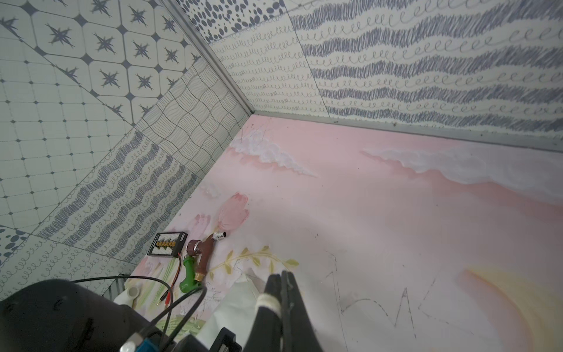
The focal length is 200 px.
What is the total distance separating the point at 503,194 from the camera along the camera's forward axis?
286mm

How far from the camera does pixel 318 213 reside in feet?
1.381

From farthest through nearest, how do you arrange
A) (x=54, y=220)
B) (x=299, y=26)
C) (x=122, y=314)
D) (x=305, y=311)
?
(x=54, y=220) > (x=299, y=26) > (x=122, y=314) > (x=305, y=311)

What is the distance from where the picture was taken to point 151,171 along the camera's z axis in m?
0.661

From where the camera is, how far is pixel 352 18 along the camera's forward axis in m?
0.337

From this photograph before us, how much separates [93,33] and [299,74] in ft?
1.755

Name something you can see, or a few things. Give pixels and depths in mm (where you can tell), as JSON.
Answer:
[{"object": "cord", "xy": [267, 300]}, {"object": "brown tap", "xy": [205, 256], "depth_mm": 494}, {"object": "small black board", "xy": [167, 243], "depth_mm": 600}]

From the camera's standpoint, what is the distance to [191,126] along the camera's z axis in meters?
0.717

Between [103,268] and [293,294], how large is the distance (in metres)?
0.834

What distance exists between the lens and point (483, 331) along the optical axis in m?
0.232

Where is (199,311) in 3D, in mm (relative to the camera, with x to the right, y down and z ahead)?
(-176, 290, 437)

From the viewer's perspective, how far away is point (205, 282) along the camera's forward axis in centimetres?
47.4

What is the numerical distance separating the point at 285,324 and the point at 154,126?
2.378ft

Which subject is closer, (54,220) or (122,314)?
(122,314)

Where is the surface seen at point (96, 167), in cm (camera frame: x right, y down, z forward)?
(-52.4, -1.0, 56.3)

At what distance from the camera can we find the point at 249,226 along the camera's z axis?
0.497m

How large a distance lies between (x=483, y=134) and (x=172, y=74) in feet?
2.637

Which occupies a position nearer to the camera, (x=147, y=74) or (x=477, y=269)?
(x=477, y=269)
